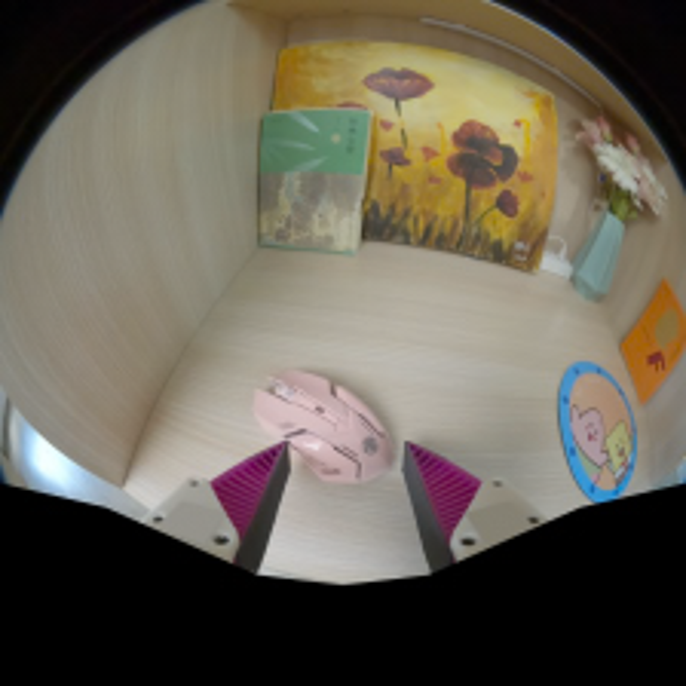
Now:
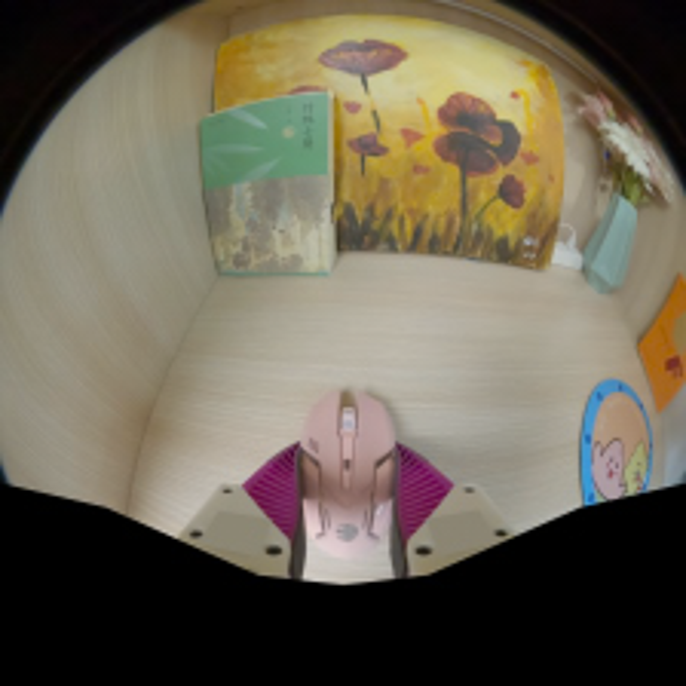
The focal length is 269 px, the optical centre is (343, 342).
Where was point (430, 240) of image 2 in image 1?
[437, 237]
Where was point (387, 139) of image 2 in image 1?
[410, 153]
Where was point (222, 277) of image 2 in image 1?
[262, 247]
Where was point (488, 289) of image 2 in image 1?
[482, 279]
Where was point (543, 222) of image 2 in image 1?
[534, 230]
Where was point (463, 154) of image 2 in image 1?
[470, 171]
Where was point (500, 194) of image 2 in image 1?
[497, 204]
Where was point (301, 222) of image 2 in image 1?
[337, 209]
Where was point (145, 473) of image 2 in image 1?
[176, 388]
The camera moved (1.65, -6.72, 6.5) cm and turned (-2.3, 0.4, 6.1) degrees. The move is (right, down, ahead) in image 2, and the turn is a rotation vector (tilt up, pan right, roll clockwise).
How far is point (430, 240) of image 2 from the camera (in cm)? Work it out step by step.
Match in image 1: (437, 237)
Lens distortion: too large to triangulate
Estimated depth ≈ 32.8 cm
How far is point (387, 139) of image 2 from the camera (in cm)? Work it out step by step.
Match in image 1: (410, 153)
Lens distortion: too large to triangulate
Estimated depth ≈ 25.0 cm
